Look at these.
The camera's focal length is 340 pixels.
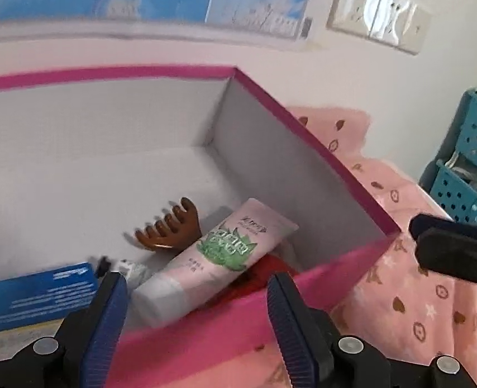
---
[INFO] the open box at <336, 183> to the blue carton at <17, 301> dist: 9.4 inches.
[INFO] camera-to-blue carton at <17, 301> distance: 6.8 inches.
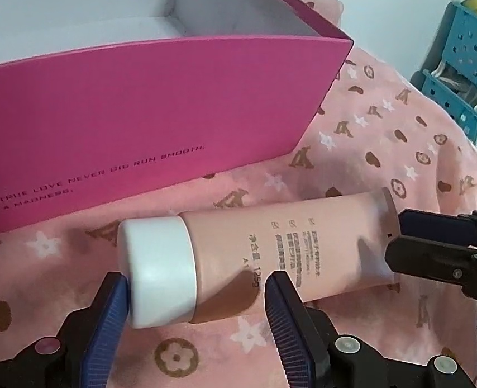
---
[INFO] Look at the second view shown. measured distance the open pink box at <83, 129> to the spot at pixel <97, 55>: 1.5 inches.
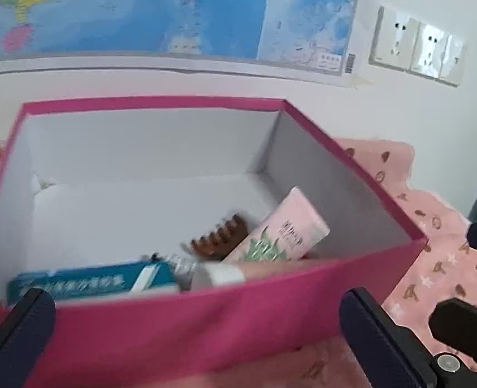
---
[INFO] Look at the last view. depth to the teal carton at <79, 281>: 8.0 inches.
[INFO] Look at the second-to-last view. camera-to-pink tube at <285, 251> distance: 5.1 inches.
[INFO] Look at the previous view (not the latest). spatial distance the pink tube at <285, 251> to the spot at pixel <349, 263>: 1.3 inches.
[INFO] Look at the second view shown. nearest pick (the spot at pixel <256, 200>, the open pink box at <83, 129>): The open pink box at <83, 129>.
